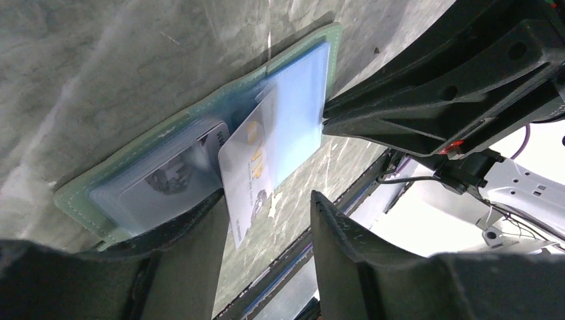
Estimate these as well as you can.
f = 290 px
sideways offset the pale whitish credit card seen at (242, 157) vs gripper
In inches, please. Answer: 0.6 inches left
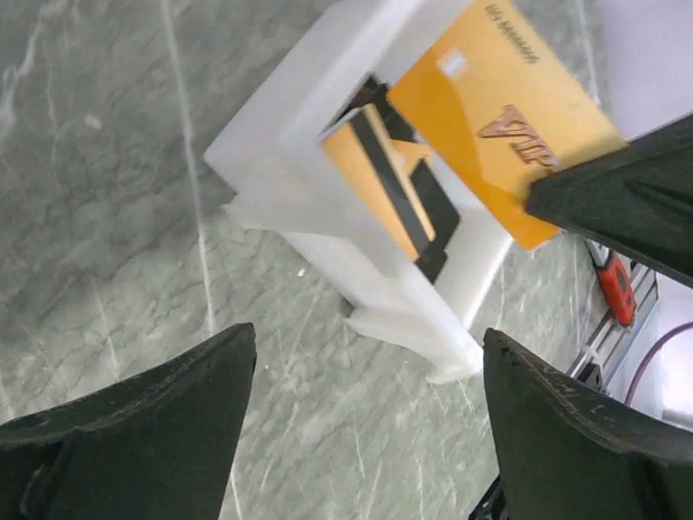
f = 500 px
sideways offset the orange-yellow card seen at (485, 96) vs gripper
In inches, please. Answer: 1.6 inches right
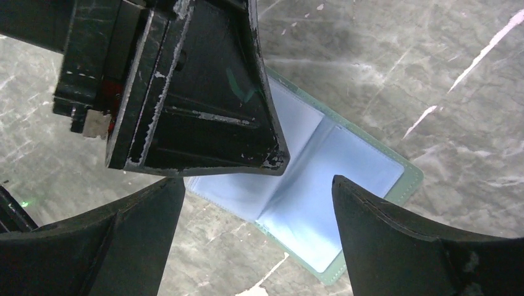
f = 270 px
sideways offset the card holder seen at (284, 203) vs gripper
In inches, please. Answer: 0.7 inches right
